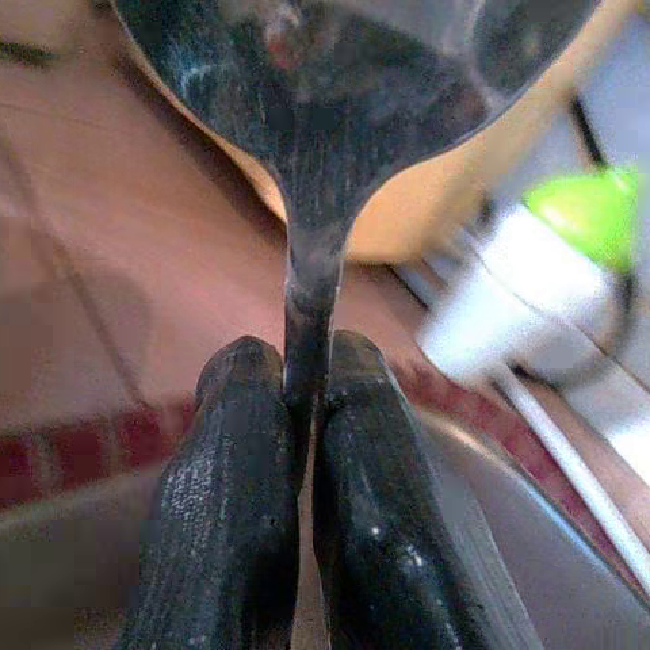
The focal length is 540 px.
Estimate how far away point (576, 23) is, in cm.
7.3
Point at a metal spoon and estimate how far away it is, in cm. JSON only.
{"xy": [339, 94], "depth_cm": 7.5}
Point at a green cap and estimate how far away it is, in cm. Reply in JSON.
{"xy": [589, 209], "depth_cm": 21.9}
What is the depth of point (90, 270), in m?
0.196
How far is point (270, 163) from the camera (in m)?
0.079
